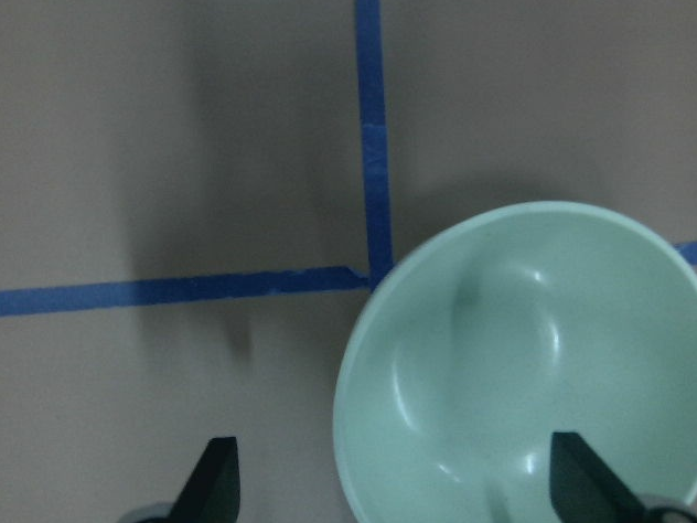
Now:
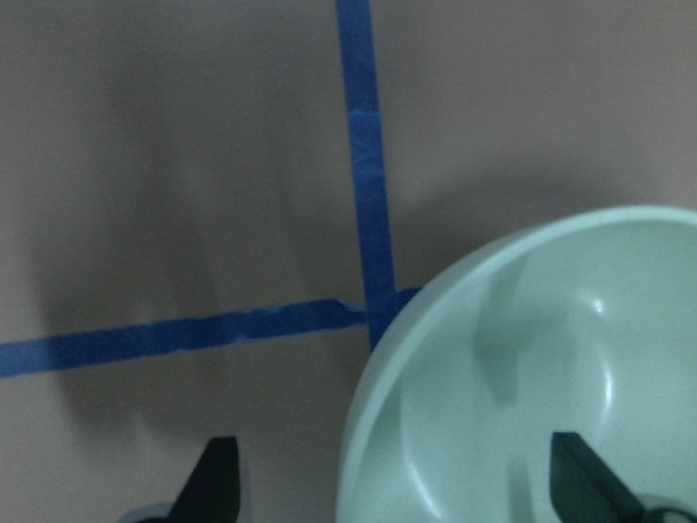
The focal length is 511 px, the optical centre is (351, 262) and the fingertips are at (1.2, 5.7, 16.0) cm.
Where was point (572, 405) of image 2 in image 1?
[527, 360]
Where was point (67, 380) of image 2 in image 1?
[147, 313]
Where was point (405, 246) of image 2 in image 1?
[401, 229]
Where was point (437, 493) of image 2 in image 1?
[419, 424]
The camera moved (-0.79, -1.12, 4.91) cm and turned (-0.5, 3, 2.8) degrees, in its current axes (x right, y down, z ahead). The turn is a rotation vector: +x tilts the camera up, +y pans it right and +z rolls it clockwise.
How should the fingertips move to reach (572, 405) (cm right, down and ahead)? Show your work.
Match in image 1: (527, 360)
Lens distortion: small
Without the rotation = (527, 360) rotated by (0.5, -3, -2.8) degrees = (502, 346)
Parallax in x = 502 − 572 = -70 px
Pixels from centre = 502 − 351 = 151 px
Depth = (focal length × move right − pixels from centre × move ahead) / parallax = (511 × (-0.79) − 151 × 4.91) / (-70) = (-403.69 − 741.41) / (-70) = -1145.1 / (-70) = 16.4 cm
Right of the camera = (x − centre x) × depth / focal length = (572 − 351) × 16.4 / 511 = 7.1 cm
Down from the camera = (y − centre y) × depth / focal length = (405 − 262) × 16.4 / 511 = 4.6 cm
Offset = (right, down, depth) − fingertips = (7.1, 4.6, 16.4) − (1.2, 5.7, 16.0) = (5.9, -1.1, 0.4) cm
Is that point where the fingertips would close? no
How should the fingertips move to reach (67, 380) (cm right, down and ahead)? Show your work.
Match in image 1: (147, 313)
Lens distortion: small
Without the rotation = (147, 313) rotated by (0.5, -3, -2.8) degrees = (118, 320)
Parallax in y = 320 − 380 = -60 px
Pixels from centre = 320 − 262 = 58 px
Depth = (focal length × move down − pixels from centre × move ahead) / parallax = (511 × (-1.12) − 58 × 4.91) / (-60) = (-572.32 − 284.78) / (-60) = -857.1 / (-60) = 14.3 cm
Right of the camera = (x − centre x) × depth / focal length = (67 − 351) × 14.3 / 511 = -7.9 cm
Down from the camera = (y − centre y) × depth / focal length = (380 − 262) × 14.3 / 511 = 3.3 cm
Offset = (right, down, depth) − fingertips = (-7.9, 3.3, 14.3) − (1.2, 5.7, 16.0) = (-9.1, -2.4, -1.7) cm
Is that point where the fingertips would close? no
